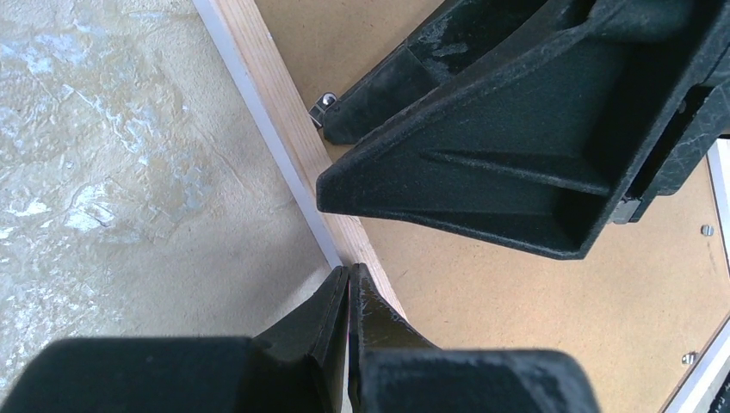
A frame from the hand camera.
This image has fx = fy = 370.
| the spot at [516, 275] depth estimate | 21 centimeters |
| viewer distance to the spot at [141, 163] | 13 centimeters |
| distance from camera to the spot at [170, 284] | 14 centimeters |
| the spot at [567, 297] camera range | 23 centimeters |
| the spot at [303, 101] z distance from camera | 15 centimeters |
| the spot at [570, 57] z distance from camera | 8 centimeters |
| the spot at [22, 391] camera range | 3 centimeters |
